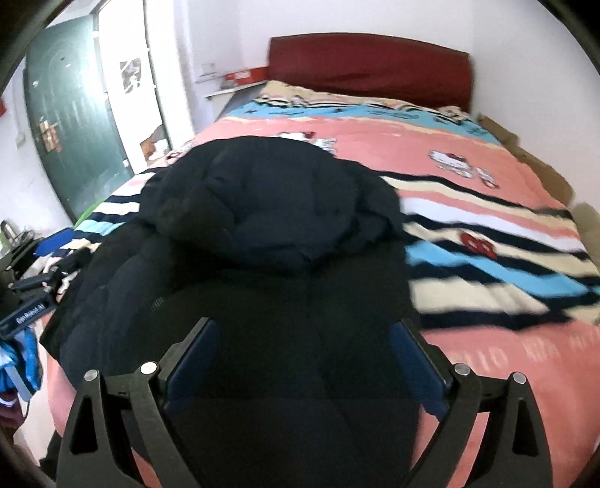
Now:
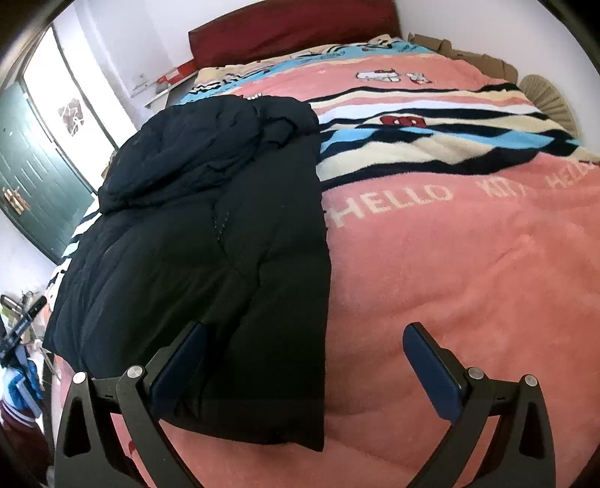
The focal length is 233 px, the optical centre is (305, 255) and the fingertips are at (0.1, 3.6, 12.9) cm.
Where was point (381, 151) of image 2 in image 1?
[464, 293]
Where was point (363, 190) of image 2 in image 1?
[447, 341]
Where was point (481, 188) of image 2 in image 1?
[526, 352]
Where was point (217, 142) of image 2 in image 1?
[318, 230]
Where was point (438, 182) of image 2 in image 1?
[500, 343]
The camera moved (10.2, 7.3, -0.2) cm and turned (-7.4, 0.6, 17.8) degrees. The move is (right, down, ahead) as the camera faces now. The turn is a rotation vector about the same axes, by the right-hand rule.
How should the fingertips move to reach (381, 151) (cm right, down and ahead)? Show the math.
In image 1: (464, 293)
Lens distortion: too large to triangulate
Estimated depth ≈ 23.4 cm
Right of the camera ≈ 8.7 cm
Down from the camera ≈ -11.9 cm
Offset = (right, down, depth) - fingertips = (8.7, -11.9, 23.4) - (0.1, 3.6, 12.9) = (8.6, -15.5, 10.5) cm
Between the fingers? no
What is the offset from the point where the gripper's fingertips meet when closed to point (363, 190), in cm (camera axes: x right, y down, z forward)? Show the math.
In image 1: (447, 341)
Lens distortion: too large to triangulate
Estimated depth ≈ 18.4 cm
Right of the camera ≈ 4.8 cm
Down from the camera ≈ -5.5 cm
Offset = (right, down, depth) - fingertips = (4.8, -5.5, 18.4) - (0.1, 3.6, 12.9) = (4.7, -9.1, 5.5) cm
Between the fingers? no
